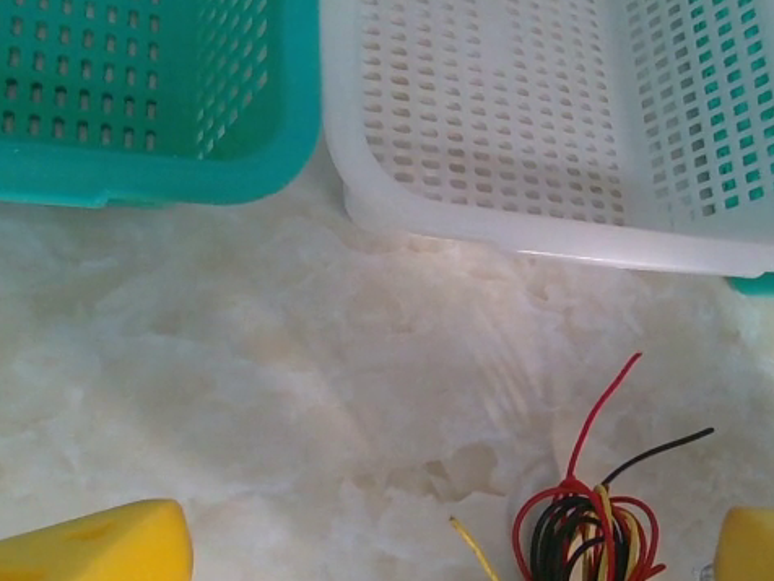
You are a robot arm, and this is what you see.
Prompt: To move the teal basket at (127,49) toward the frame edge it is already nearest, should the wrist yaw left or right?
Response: right

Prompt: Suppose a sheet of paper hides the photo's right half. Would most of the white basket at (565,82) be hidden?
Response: yes

